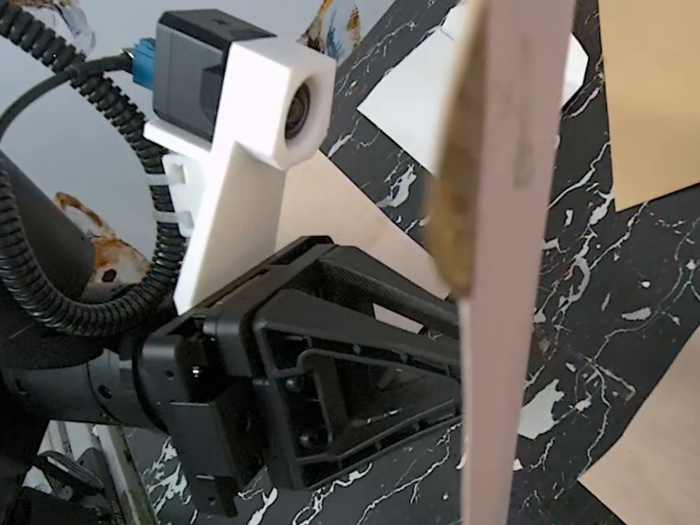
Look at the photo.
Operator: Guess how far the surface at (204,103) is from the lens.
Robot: 19.6 cm.
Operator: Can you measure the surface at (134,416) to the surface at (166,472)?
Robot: 28.3 cm.
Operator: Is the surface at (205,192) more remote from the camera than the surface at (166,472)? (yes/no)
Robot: No.
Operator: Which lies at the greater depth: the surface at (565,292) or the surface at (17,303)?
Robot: The surface at (565,292).
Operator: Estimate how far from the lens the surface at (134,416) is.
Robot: 24.0 cm.
